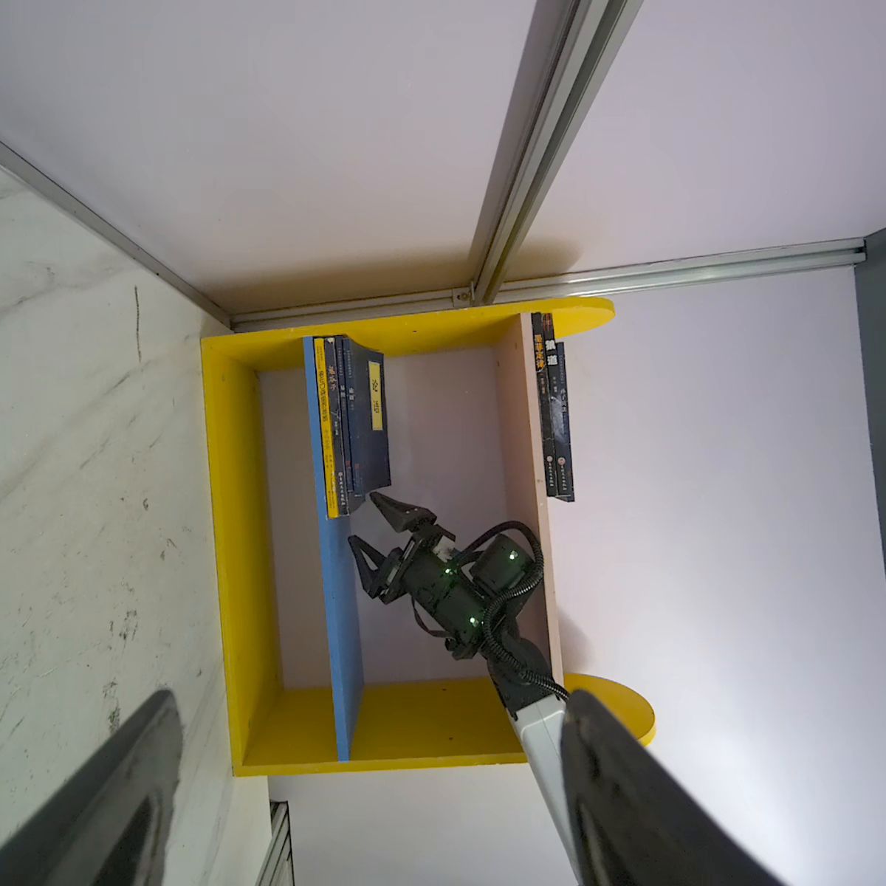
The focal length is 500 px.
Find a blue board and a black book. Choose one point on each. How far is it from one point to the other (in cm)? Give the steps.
Blue board: pixel (338, 567), depth ≈ 65.6 cm
Black book: pixel (554, 348), depth ≈ 60.3 cm
Offset in the image plane ≈ 37.2 cm
Depth offset = 65.6 - 60.3 = 5.3 cm
Distance = √(offset in the image plane² + depth offset²) = √(37.2² + 5.3²) = 37.6 cm
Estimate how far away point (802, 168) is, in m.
0.505
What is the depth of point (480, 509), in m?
0.795
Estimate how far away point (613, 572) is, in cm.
77.7
